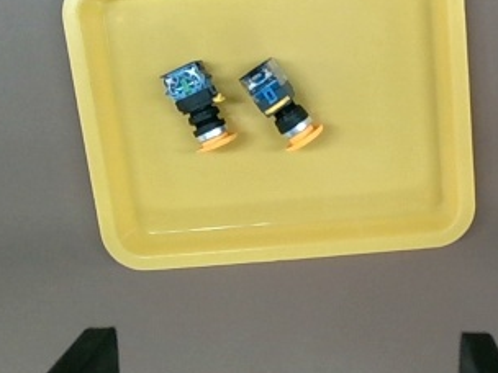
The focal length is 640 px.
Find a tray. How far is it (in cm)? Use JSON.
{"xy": [359, 22], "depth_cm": 54.8}
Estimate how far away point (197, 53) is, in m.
0.557
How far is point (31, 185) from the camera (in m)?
0.587
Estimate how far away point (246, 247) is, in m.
0.568
